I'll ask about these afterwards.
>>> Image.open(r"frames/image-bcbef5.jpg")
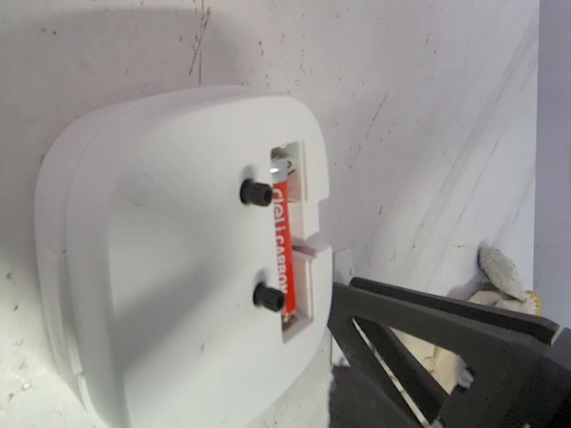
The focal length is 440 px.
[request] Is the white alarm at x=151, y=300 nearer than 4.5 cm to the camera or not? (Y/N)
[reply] N
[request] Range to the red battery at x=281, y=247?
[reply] ~14.4 cm
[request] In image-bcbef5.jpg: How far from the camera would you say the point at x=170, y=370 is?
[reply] ~10.9 cm
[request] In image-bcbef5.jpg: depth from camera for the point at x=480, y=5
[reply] ~37.7 cm
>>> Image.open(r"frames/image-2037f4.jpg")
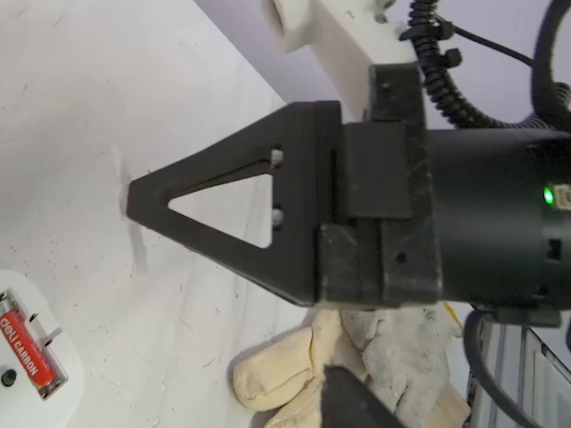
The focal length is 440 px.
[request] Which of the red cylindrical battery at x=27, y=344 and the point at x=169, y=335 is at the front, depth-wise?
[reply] the red cylindrical battery at x=27, y=344
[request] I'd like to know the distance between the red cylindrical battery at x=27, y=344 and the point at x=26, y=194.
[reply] ~12.0 cm
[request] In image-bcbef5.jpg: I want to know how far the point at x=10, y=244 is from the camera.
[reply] ~10.6 cm
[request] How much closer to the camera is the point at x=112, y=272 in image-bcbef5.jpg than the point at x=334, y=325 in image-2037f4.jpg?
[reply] 34.8 cm
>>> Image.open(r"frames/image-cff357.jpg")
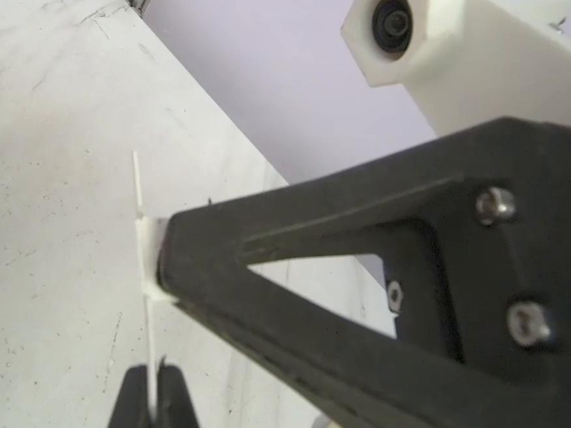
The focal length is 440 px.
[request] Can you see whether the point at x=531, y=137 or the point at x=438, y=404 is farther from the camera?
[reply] the point at x=531, y=137
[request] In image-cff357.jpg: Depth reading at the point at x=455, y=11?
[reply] ~13.9 cm
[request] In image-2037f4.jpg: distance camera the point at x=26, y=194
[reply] ~29.2 cm
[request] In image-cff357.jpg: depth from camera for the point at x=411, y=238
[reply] ~12.0 cm
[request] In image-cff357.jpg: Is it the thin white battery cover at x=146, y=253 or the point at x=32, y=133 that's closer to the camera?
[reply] the thin white battery cover at x=146, y=253
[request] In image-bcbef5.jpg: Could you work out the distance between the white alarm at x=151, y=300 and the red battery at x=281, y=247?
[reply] ~5.2 cm
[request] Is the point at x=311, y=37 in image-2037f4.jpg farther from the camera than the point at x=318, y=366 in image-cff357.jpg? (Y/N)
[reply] Y
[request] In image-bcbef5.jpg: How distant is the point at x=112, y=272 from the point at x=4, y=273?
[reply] ~4.2 cm
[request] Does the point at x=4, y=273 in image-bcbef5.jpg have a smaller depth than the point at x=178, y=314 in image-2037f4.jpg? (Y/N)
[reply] Y
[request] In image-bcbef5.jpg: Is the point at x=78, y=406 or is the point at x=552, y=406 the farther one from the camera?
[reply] the point at x=552, y=406
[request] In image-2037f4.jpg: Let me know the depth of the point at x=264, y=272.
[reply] ~16.0 cm
